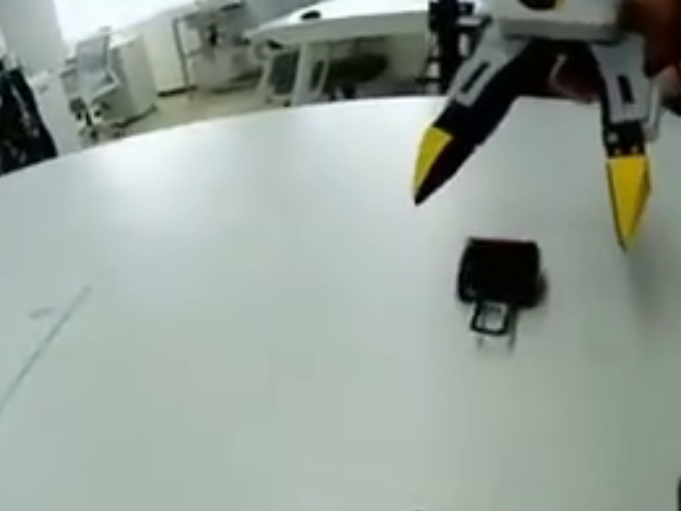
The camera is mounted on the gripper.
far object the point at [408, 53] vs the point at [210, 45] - the point at [210, 45]
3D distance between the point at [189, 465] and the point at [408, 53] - 257.1 centimeters
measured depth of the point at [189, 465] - 25.5 centimeters
